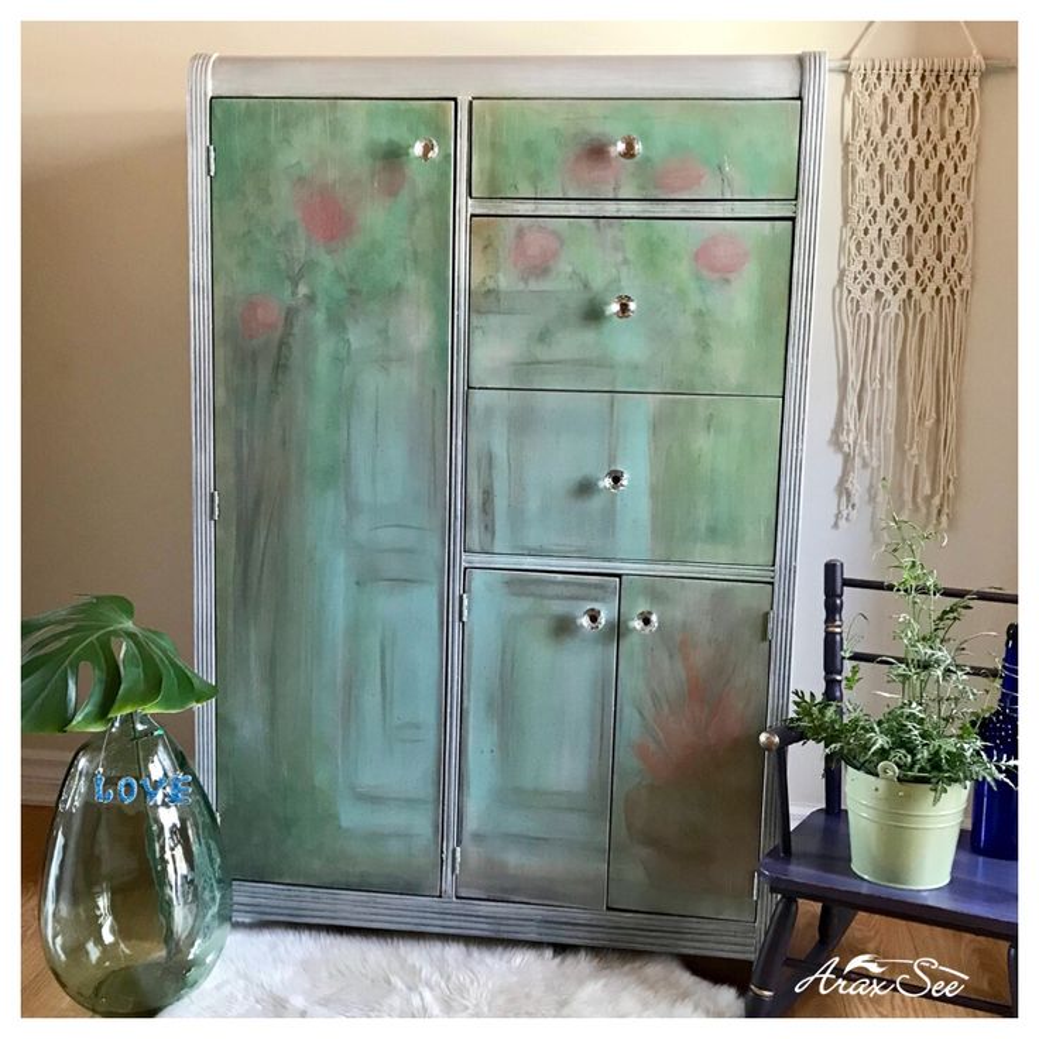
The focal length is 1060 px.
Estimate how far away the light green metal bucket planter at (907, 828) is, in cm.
152.4
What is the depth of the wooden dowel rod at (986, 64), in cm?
196.1
